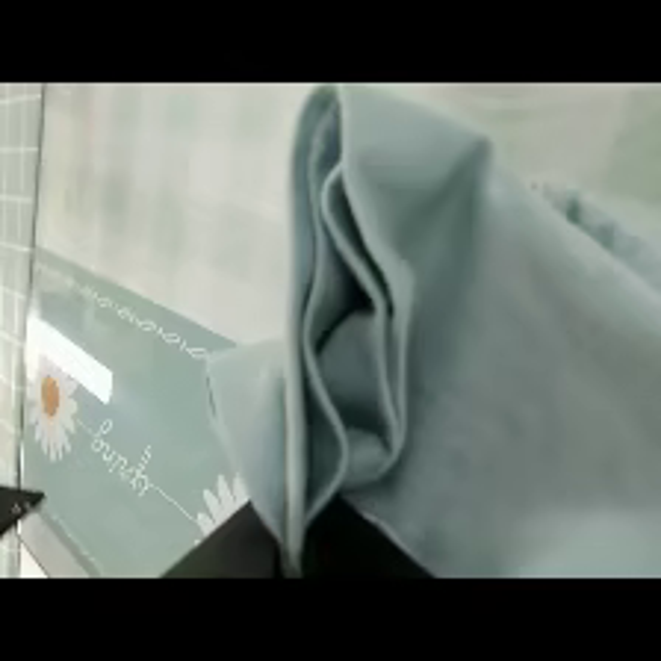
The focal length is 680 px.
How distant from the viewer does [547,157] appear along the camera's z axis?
0.255 meters

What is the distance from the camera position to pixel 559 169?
9.91 inches

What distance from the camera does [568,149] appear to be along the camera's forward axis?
24.9 centimetres

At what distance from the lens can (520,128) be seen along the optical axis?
0.262 meters

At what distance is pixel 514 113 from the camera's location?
0.264 metres

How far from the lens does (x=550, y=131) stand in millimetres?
253
